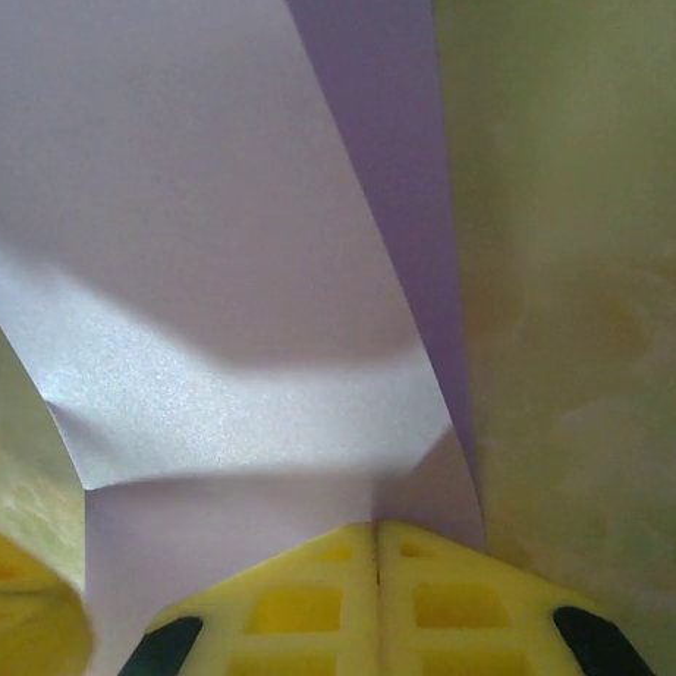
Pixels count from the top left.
Input: Tell me how far the end effector's fingertips are from the paper at column 186, row 266.
Options: 106 mm | 57 mm | 30 mm
Output: 57 mm
